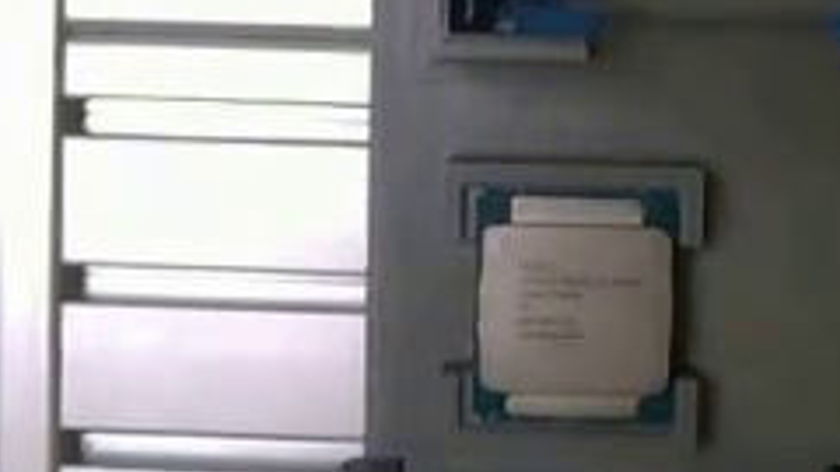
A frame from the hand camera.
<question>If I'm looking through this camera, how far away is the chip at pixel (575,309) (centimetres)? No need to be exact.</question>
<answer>30 cm.</answer>
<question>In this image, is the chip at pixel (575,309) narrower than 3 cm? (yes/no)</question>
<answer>No.</answer>
